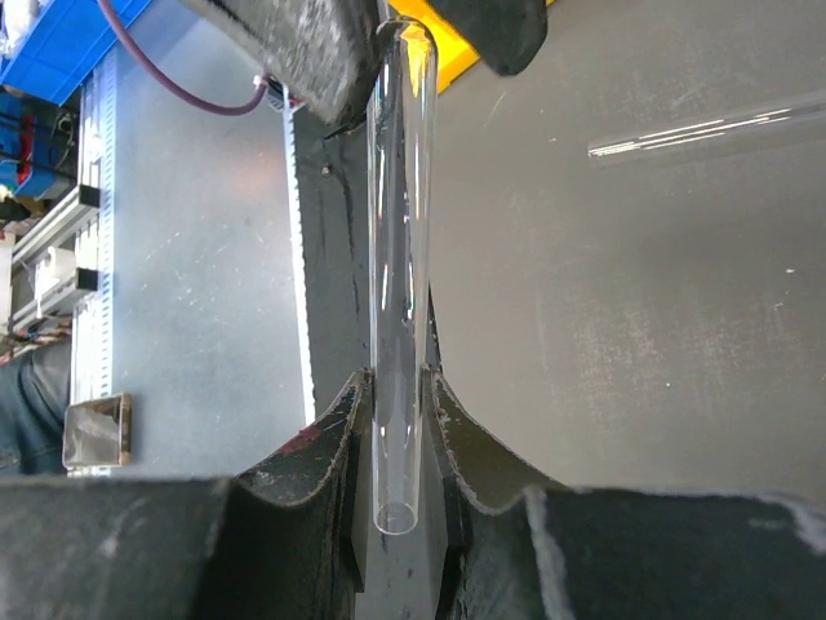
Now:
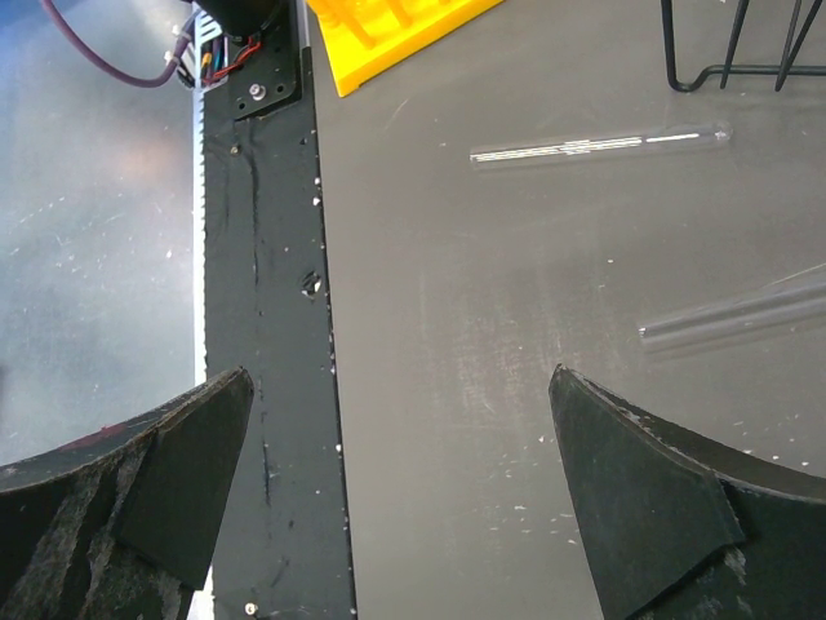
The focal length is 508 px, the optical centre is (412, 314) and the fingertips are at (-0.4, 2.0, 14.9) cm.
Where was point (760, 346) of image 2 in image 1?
out of view
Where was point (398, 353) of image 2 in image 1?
[515, 389]
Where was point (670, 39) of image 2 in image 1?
out of view
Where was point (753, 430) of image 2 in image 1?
out of view
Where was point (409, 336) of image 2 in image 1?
[528, 369]
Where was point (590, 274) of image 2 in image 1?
[761, 290]
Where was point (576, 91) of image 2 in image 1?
[724, 50]
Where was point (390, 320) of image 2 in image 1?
[504, 351]
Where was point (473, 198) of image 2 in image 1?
[594, 201]
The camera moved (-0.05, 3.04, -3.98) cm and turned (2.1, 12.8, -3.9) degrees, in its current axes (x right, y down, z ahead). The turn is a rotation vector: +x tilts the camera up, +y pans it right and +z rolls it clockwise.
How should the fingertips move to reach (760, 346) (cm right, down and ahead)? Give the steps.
Match in image 1: out of view, so can't triangulate
Estimated depth ≈ 25.8 cm
Right of the camera ≈ 17.9 cm
Down from the camera ≈ 1.7 cm
Offset = (right, down, depth) - fingertips = (17.9, 1.7, 25.8) - (-0.4, 2.0, 14.9) = (18.3, -0.3, 10.9) cm
Is that point where the fingertips would close? no
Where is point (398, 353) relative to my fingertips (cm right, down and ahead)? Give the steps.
Match in image 1: (515, 389)
Lens distortion: small
With the camera's turn undone = (515, 389) rotated by (-2.1, -12.8, 3.9) degrees = (395, 410)
Parallax in y = 410 - 353 = 57 px
Pixels from centre = 410 - 314 = 96 px
Depth = (focal length · move down - pixels from centre · move ahead) / parallax = (508 · 3.04 - 96 · (-3.98)) / 57 = (1544.32 - (-382.08)) / 57 = 1926.4 / 57 = 33.8 cm
Right of the camera = (x - centre x) · depth / focal length = (398 - 412) · 33.8 / 508 = -0.9 cm
Down from the camera = (y - centre y) · depth / focal length = (353 - 314) · 33.8 / 508 = 2.6 cm
Offset = (right, down, depth) - fingertips = (-0.9, 2.6, 33.8) - (-0.4, 2.0, 14.9) = (-0.5, 0.6, 18.9) cm
Is that point where the fingertips would close? no
